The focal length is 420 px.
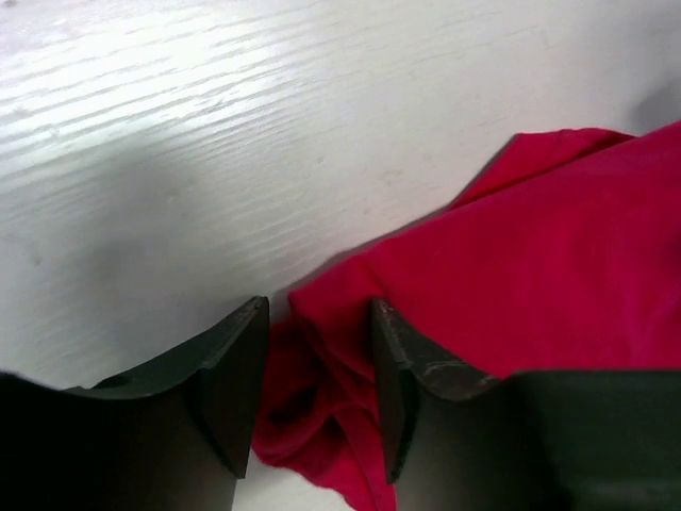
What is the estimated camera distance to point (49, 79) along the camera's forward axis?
0.369 feet

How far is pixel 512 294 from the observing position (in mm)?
166

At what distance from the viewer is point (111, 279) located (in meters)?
0.129

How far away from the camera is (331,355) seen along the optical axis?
0.497 feet

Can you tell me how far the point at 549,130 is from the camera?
0.637 feet

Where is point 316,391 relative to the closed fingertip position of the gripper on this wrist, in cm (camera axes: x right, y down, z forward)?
(-0.1, 3.3, 0.8)

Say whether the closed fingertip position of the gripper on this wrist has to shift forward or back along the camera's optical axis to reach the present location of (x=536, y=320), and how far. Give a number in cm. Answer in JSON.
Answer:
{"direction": "forward", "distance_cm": 2.1}

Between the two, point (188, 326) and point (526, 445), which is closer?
point (526, 445)

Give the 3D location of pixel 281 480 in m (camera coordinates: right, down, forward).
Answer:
(-0.021, 0.091, 0.172)

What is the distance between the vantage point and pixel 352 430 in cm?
16.3

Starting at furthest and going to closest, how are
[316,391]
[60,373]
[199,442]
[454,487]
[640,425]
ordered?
[316,391]
[60,373]
[199,442]
[454,487]
[640,425]

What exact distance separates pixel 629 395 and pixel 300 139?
129 mm

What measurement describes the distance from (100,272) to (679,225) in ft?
0.722

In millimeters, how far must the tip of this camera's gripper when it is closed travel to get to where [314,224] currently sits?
30

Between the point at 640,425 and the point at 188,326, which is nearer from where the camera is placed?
the point at 640,425

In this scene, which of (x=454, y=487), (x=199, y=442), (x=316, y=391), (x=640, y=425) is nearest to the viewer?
(x=640, y=425)

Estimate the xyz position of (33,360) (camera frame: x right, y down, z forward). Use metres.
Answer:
(-0.090, 0.030, 0.125)

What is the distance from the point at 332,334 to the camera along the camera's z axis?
0.489 ft

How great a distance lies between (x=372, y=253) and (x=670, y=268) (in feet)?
0.437

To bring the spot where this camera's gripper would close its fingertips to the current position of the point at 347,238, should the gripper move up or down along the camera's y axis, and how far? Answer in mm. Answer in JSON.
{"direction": "up", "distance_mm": 25}

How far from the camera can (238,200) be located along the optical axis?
14.1cm

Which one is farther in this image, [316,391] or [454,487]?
[316,391]

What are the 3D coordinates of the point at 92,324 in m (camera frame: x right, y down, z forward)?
(-0.075, 0.020, 0.130)

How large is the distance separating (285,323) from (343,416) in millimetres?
43

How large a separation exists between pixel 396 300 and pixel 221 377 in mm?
80

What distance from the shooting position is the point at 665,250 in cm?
17.5

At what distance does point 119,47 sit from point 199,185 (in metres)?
0.044
